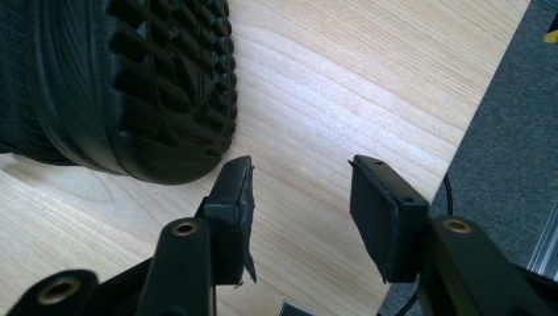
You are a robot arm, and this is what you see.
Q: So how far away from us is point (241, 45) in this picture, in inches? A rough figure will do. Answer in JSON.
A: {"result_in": 7}
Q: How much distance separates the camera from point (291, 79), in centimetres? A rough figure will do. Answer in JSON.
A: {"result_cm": 16}
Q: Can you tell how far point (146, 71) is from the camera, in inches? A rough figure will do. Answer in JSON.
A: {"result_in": 3}
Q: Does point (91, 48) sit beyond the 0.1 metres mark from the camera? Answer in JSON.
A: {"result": false}
